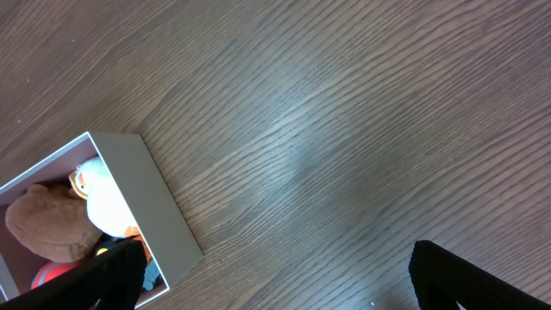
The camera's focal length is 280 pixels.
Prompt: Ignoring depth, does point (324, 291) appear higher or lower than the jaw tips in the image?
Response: In the image, point (324, 291) appears lower than the jaw tips.

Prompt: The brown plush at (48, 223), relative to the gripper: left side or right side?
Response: To line up with the brown plush at (48, 223), the gripper must shift left.

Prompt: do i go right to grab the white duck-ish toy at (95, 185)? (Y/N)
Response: N

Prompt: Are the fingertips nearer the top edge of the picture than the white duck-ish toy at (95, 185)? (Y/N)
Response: N.

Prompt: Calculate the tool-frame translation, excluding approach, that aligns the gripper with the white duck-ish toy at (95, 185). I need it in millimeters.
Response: To line the gripper up with the white duck-ish toy at (95, 185) in its own frame, it should move 208mm left and 96mm down.

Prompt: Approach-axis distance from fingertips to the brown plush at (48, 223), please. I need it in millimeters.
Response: The approach depth from the fingertips to the brown plush at (48, 223) is about 185mm.

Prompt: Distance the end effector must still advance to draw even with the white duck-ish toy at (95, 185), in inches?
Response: The fingertips would draw even with the white duck-ish toy at (95, 185) after a forward move of 8.1in.

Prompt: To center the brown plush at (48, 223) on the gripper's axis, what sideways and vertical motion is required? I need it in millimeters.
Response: Aligning the claw with the brown plush at (48, 223) in the gripper's frame takes 262mm left and 136mm down.

